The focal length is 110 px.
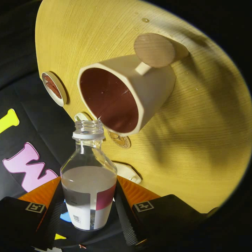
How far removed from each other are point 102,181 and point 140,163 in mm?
310

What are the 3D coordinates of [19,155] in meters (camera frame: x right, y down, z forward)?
(-0.636, 0.214, 0.456)

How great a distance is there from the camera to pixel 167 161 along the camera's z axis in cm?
28.2

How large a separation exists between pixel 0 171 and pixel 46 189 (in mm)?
808

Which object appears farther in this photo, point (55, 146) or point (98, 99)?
point (55, 146)

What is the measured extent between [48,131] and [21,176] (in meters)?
0.403

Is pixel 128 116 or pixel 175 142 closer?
pixel 128 116

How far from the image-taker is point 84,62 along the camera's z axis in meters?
0.238

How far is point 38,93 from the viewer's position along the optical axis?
624 millimetres

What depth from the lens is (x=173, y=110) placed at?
19.2 cm

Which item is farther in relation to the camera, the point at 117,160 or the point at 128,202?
the point at 117,160

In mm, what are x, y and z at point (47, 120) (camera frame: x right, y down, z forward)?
(-498, -43, 607)

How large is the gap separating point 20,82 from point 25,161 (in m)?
0.730

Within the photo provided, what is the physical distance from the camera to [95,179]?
92 millimetres

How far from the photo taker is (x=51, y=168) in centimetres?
53.8

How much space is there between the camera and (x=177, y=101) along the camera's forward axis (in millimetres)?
177

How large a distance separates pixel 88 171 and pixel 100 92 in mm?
111

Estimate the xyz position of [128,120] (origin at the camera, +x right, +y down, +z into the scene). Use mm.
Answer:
(3, -8, 140)

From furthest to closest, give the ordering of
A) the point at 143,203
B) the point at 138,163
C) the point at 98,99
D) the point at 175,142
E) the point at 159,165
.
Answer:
the point at 138,163 → the point at 159,165 → the point at 175,142 → the point at 98,99 → the point at 143,203

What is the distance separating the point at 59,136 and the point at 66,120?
0.417 ft

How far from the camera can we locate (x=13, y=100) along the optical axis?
20.24 inches

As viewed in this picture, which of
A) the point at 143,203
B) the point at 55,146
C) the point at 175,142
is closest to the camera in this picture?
the point at 143,203

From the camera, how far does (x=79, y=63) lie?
0.811 feet
